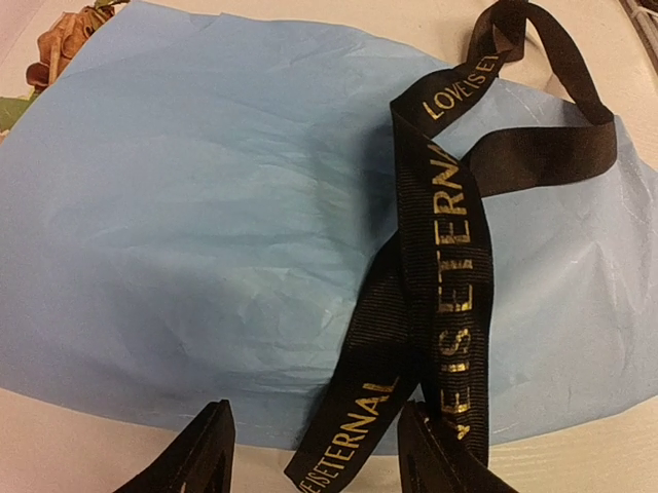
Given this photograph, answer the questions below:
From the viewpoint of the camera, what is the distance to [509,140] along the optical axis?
0.458ft

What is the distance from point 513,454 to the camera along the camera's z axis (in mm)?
131

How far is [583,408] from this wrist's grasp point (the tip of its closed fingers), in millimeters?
146

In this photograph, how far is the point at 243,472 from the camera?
0.142m

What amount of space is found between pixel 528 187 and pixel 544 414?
113 millimetres

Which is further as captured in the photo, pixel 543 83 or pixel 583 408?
pixel 543 83

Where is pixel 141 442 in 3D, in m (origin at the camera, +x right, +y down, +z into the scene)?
(-0.096, 0.109, 0.150)

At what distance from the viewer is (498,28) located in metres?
0.177

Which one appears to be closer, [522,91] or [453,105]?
[453,105]

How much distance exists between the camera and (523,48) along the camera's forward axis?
18.9cm

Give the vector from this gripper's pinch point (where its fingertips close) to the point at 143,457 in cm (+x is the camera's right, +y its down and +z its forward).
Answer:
(-9.6, 6.6, 5.4)

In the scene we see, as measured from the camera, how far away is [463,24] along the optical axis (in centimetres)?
20.2

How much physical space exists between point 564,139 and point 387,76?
95 mm

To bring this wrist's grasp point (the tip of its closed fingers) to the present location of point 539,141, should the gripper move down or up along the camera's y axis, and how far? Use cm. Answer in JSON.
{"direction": "up", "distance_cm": 9.8}

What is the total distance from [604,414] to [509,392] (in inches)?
2.69

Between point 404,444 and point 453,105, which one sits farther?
point 453,105

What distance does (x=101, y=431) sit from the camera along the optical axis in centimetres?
15.3

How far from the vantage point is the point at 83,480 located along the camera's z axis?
0.474ft

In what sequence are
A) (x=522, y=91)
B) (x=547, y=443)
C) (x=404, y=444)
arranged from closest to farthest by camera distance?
(x=404, y=444), (x=547, y=443), (x=522, y=91)

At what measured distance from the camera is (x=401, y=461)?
93 millimetres

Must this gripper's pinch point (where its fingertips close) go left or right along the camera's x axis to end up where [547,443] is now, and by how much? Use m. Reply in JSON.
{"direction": "right", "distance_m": 0.114}

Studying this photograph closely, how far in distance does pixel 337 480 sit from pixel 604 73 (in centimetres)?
30.9

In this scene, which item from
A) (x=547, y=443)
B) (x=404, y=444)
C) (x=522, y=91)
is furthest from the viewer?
(x=522, y=91)

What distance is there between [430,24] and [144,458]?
0.324 meters

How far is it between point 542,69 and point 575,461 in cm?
24.2

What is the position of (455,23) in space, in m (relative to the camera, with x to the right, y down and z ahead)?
(0.096, -0.154, 0.203)

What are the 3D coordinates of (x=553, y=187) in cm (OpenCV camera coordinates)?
(11.7, -2.7, 14.8)
